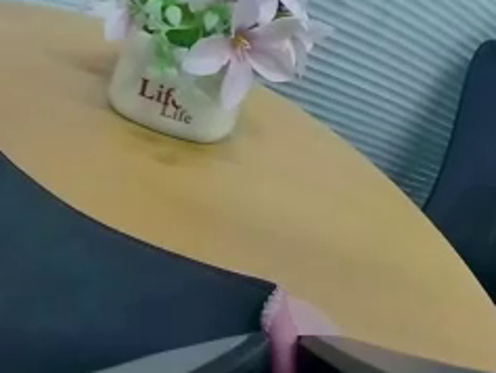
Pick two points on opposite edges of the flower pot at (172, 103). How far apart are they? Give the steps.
Physical size ≈ 11.8 cm
Edge pixels: (116, 65), (233, 123)
Size in pixels = √((233 - 116)² + (123 - 65)²) = 131 px
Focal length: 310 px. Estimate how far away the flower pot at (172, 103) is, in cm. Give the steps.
Depth = focal length · physical size / size in pixels = 310 · 11.8 / 131 = 27.9 cm
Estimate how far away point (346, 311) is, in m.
0.196
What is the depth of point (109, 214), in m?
0.182
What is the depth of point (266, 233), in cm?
22.8
